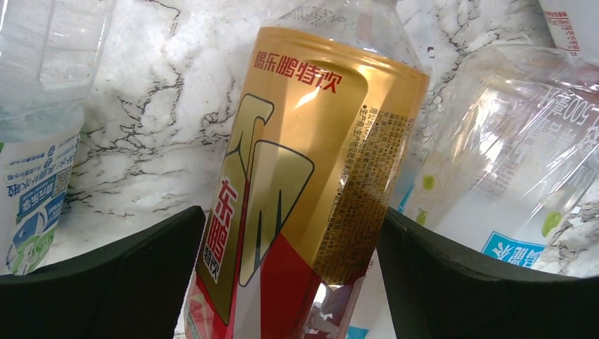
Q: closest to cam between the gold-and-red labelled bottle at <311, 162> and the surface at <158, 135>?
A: The gold-and-red labelled bottle at <311, 162>
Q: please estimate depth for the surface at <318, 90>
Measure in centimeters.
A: 8.6 centimeters
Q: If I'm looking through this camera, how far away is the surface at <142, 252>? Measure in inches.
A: 3.6 inches
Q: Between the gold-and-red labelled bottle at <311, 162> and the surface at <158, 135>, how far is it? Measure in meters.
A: 0.094 meters
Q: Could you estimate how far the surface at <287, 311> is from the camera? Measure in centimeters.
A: 9.9 centimeters
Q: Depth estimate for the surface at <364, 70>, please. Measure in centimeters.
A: 8.5 centimeters
